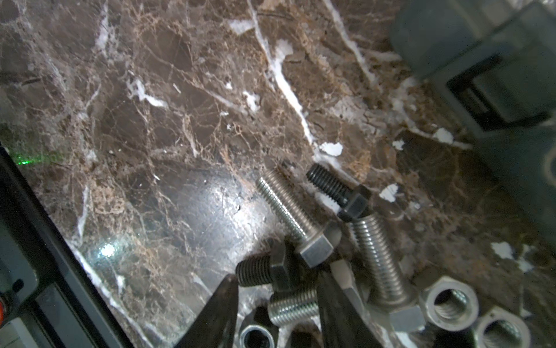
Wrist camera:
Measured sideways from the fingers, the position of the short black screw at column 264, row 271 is 0.6 centimetres to the left.
